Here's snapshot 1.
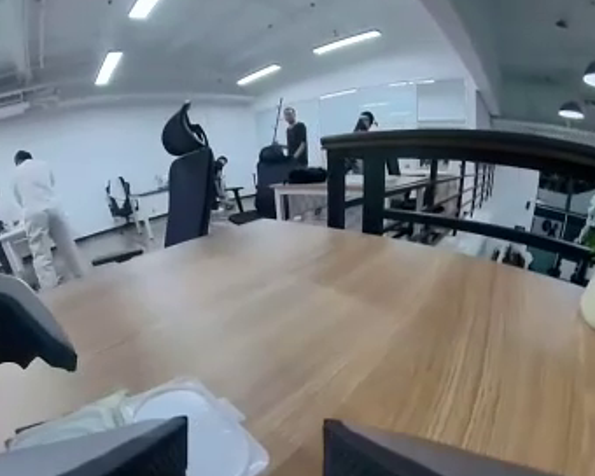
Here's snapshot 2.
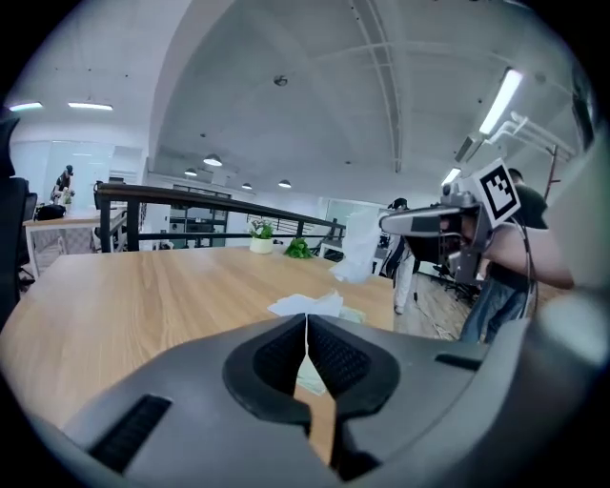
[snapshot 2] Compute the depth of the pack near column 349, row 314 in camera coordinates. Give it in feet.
Its depth is about 0.8 ft.
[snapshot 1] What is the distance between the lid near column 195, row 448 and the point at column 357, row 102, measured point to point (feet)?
I'd say 19.3 ft.
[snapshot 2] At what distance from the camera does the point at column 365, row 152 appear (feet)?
It's roughly 12.5 ft from the lens.
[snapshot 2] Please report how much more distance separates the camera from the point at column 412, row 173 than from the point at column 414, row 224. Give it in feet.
About 12.7 ft further away.
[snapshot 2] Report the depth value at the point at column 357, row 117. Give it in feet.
It's 8.2 ft away.
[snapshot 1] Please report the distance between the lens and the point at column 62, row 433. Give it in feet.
Roughly 0.3 ft from the viewpoint.
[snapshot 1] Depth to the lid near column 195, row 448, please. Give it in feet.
0.3 ft, roughly.
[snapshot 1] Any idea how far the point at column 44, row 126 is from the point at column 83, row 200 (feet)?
That's roughly 5.6 ft.
